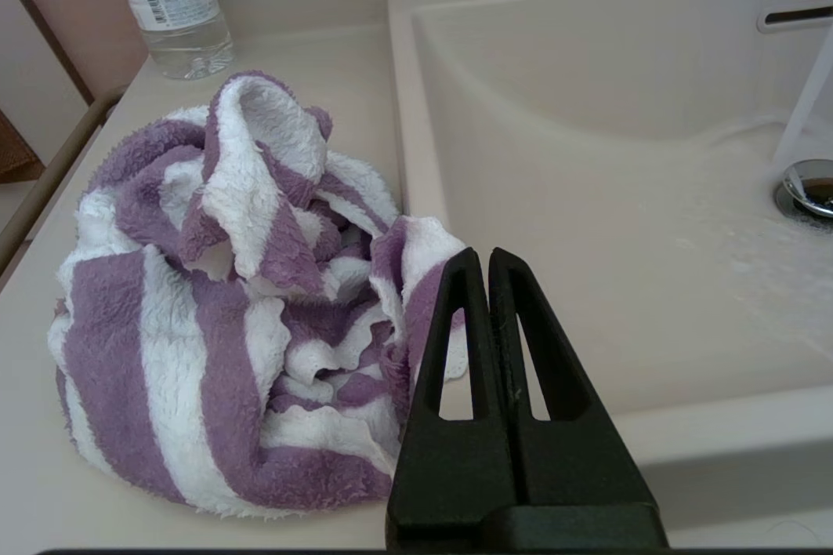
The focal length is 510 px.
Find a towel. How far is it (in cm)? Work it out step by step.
Pixel: (233, 313)
Opposite edges: (186, 504), (307, 107)
Size in pixels = √((307 − 186)² + (504 − 107)²) = 415 px
Actual size ≈ 14.5 cm
Distance = focal length × actual size / size in pixels = 510 × 14.5 / 415 = 17.8 cm
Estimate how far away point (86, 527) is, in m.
0.181
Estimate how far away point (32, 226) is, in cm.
33.6
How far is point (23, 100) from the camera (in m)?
0.474
